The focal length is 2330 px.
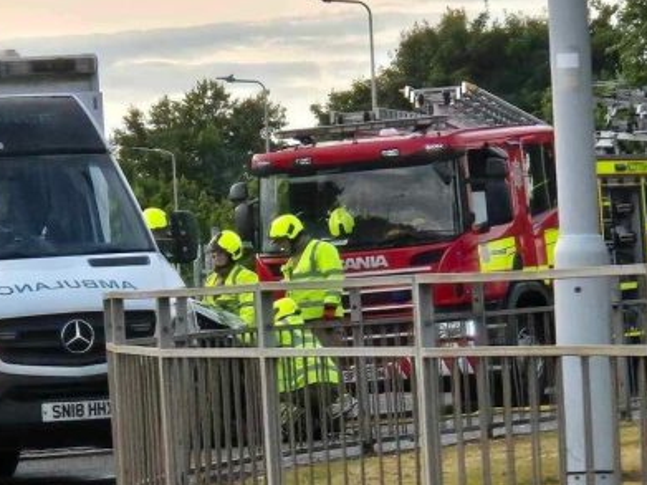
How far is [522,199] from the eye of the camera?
876 inches

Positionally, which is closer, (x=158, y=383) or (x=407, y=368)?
(x=407, y=368)

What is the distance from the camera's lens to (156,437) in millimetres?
10952

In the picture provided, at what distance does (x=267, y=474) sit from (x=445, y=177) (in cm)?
1191

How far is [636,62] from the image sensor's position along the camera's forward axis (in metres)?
62.8

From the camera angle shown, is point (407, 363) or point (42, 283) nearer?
point (407, 363)

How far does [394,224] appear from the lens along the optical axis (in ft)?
70.7

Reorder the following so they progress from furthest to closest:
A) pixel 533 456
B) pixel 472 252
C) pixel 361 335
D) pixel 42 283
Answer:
pixel 472 252 → pixel 42 283 → pixel 361 335 → pixel 533 456

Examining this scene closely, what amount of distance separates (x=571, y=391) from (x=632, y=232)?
60.9 ft

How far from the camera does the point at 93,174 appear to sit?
15.9 m

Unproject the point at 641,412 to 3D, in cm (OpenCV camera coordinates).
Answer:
(97, 52, 716)

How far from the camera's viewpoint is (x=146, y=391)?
11.1m

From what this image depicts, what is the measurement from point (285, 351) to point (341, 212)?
12.0 m

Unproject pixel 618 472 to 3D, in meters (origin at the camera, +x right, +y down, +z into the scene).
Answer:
(0.93, 0.73, 7.36)

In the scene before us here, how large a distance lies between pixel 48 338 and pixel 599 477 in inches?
305

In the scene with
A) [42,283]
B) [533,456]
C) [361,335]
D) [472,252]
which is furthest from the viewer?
[472,252]

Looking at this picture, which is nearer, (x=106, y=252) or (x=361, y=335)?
(x=361, y=335)

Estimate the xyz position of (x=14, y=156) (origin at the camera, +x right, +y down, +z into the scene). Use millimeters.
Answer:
(-2096, -583, 15773)

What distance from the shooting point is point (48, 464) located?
1974 cm

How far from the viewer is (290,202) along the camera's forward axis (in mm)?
22062

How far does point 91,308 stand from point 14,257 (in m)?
0.85

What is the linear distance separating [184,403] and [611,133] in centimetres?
1670

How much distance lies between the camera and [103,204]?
52.2 ft
